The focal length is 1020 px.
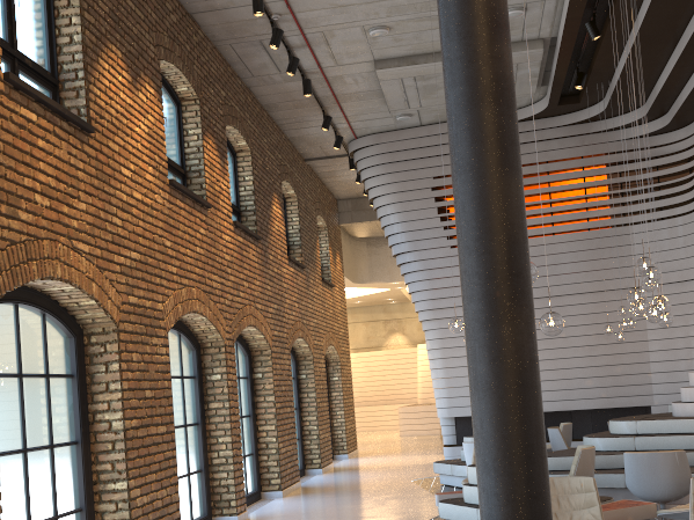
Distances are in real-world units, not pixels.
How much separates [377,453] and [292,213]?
289 inches

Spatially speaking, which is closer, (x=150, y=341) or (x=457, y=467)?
(x=150, y=341)

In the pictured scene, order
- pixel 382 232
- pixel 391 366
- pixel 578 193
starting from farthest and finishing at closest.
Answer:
pixel 391 366 → pixel 382 232 → pixel 578 193

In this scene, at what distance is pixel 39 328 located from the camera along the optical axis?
8022 mm

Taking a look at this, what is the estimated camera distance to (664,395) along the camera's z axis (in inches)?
668

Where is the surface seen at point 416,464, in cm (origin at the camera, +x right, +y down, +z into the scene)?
(133, 394, 1947)

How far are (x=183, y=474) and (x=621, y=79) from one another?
344 inches

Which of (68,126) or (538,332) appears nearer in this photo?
(68,126)

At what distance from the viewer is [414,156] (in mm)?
18638

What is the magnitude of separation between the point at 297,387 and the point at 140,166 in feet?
31.9

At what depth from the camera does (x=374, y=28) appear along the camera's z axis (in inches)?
528

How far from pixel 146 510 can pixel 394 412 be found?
2761cm

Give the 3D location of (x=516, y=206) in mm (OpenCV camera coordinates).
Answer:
(884, -274, 5457)

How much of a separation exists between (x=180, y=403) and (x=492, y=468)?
6.88 meters

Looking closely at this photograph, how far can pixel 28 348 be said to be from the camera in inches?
306

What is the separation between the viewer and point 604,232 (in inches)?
693

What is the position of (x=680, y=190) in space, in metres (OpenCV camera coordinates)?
(5.35, -1.09, 16.89)

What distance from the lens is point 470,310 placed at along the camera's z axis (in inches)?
214

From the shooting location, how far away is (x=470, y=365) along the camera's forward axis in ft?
17.9

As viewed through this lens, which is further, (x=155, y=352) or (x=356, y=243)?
(x=356, y=243)

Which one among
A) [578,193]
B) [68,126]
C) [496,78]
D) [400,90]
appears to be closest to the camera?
[496,78]

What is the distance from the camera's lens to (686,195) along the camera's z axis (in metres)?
16.7

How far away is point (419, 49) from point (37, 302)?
26.4 feet
